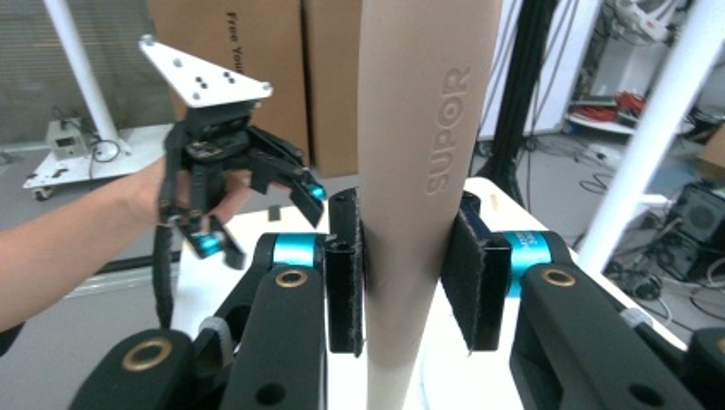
depth to the surface at (635, 91) = 2.55 meters
deeper object, the surface at (36, 385) vs the surface at (21, 277) = the surface at (36, 385)
the surface at (58, 45) depth value = 2.02 meters
camera depth of the surface at (204, 284) = 0.50 meters
viewer distance to the surface at (214, 29) = 1.56 meters
